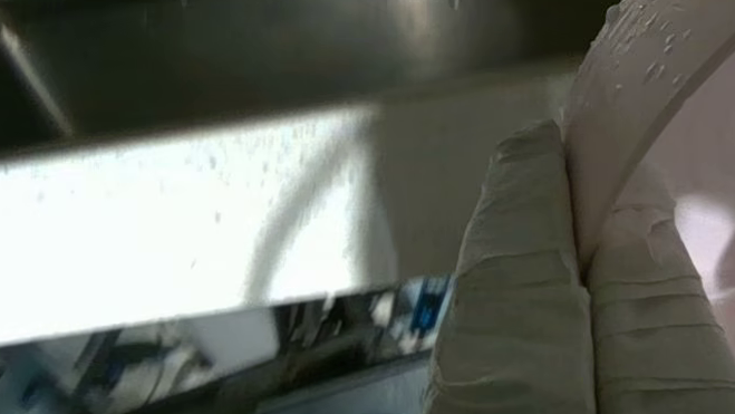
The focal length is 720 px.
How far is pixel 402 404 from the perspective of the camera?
0.52 m

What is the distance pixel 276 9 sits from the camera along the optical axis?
0.45 metres

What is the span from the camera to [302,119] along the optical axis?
32.3 centimetres

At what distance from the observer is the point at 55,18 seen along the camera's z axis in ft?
1.74

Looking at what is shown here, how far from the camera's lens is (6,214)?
0.36 m

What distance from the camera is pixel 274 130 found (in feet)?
1.07

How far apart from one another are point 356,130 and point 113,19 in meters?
0.26

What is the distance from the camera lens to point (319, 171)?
0.33m

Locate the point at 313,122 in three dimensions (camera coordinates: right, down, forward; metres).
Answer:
(-0.022, -0.037, 0.323)

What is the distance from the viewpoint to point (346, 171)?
33.3 centimetres

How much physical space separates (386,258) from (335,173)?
5.1 cm

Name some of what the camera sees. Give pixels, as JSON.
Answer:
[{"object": "white counter", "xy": [49, 234]}]

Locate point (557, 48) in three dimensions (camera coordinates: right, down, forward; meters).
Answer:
(0.086, -0.072, 0.316)

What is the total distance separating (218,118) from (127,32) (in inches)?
7.24

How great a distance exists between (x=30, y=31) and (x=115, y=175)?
0.23 metres
